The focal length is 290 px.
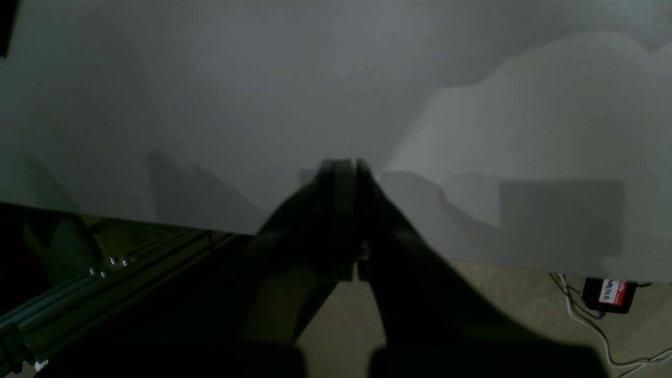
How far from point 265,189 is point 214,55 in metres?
0.10

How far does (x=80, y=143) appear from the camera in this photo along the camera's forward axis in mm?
286

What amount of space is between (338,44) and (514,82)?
0.09m

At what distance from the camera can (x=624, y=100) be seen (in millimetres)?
115

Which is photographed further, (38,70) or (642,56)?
(38,70)

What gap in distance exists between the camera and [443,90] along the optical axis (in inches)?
5.62

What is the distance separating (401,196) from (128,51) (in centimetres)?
24.3

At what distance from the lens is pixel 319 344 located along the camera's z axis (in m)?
0.91

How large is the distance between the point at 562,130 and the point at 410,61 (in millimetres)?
77

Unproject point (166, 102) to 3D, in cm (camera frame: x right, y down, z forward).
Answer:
(-13.7, -7.1, 22.3)

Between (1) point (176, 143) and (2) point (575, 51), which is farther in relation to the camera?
(1) point (176, 143)

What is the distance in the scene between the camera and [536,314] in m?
0.66

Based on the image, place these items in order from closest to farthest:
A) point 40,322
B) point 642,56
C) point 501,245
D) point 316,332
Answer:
point 642,56 < point 501,245 < point 40,322 < point 316,332

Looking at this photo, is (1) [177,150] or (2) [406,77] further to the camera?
(1) [177,150]

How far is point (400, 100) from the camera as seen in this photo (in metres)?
0.15

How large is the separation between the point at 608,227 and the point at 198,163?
0.850 ft

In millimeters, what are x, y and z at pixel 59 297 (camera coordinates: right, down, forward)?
(-352, 131, 349)

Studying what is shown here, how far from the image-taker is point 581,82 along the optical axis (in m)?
0.12

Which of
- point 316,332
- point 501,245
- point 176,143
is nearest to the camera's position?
point 501,245

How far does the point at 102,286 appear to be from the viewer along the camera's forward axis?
36.3 centimetres

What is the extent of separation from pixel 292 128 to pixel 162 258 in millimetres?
353

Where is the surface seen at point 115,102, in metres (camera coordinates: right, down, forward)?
(-0.199, -0.080, 0.249)

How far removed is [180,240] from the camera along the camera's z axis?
440 mm
